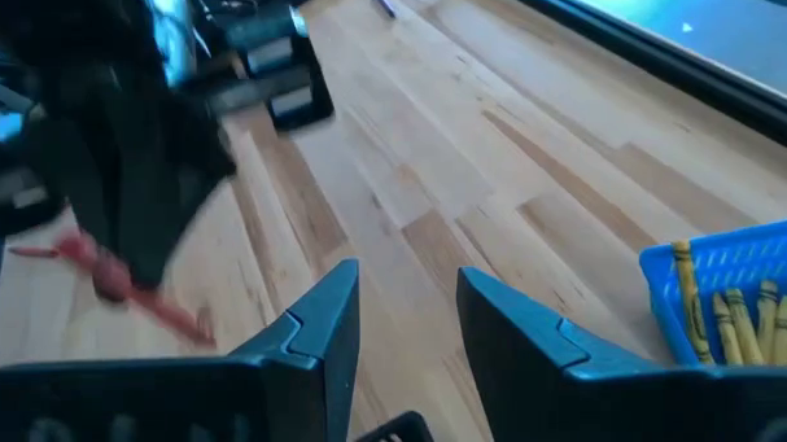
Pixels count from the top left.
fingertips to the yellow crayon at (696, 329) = right: 16.9 centimeters; down: 9.2 centimeters; forward: 10.2 centimeters
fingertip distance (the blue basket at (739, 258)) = 24.4 centimeters
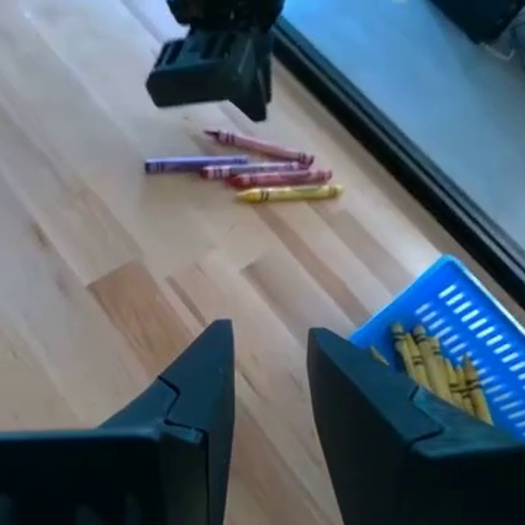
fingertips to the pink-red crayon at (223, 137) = left: 2.2 centimeters; up: 1.7 centimeters; forward: 28.6 centimeters
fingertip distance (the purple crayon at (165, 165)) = 25.5 centimeters
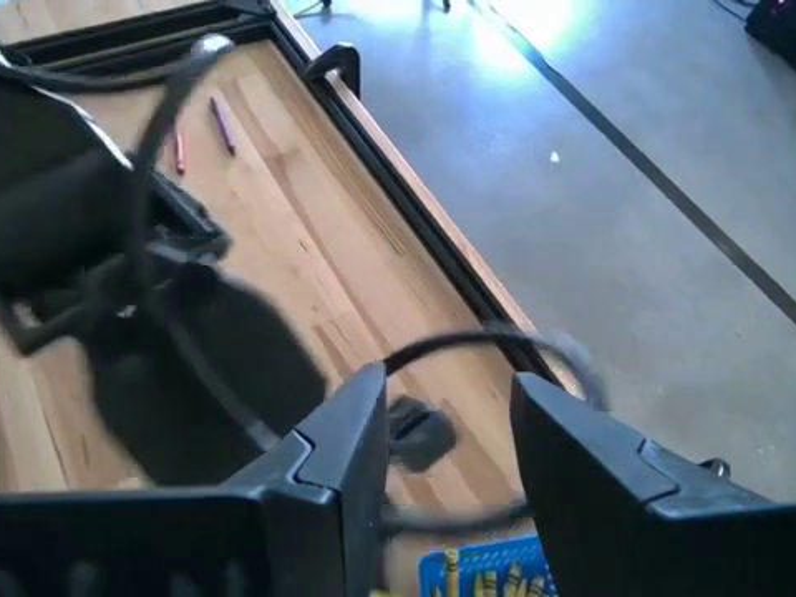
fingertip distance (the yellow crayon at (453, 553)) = 29.5 centimeters
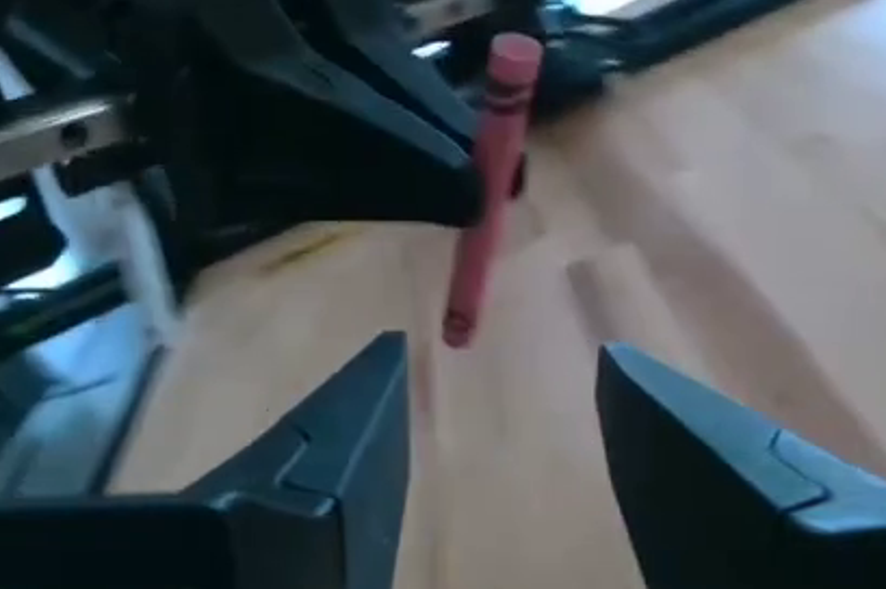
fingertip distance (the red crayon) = 5.3 centimeters
